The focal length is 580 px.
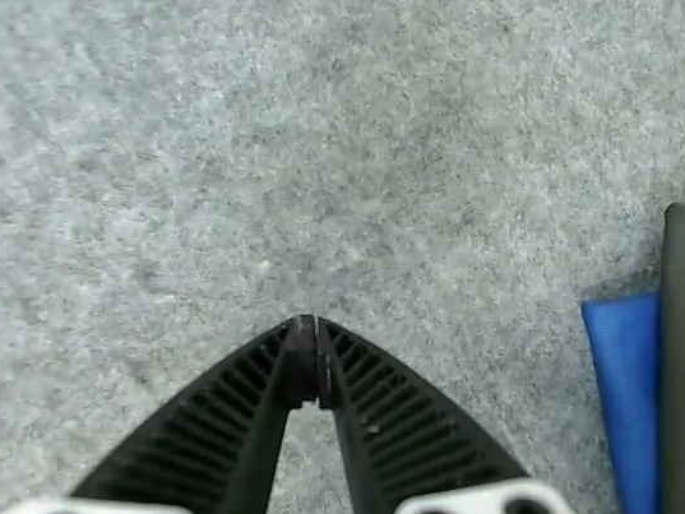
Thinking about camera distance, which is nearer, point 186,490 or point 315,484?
point 186,490

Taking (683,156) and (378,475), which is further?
(683,156)

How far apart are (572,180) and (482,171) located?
36mm

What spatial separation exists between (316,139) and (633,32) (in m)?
0.133

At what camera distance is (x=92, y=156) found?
0.656ft

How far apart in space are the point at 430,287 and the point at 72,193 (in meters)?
0.131

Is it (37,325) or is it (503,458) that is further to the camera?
(37,325)

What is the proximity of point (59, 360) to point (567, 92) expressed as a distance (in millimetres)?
208

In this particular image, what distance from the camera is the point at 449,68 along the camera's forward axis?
216mm

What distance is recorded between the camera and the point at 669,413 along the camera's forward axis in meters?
0.203

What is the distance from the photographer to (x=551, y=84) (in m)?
0.222

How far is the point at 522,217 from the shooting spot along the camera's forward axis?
0.722 feet

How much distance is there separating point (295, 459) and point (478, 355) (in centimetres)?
7.6

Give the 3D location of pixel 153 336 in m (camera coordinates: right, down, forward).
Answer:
(-0.065, 0.027, 0.202)

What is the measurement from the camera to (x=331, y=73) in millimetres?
211

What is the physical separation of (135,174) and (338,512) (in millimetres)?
139

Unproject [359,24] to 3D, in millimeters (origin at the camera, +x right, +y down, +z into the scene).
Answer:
(6, -86, 212)

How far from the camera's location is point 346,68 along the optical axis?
0.211 meters

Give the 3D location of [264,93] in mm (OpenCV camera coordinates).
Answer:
(-28, -59, 208)

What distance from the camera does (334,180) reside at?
0.210 metres

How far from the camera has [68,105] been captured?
0.653 feet
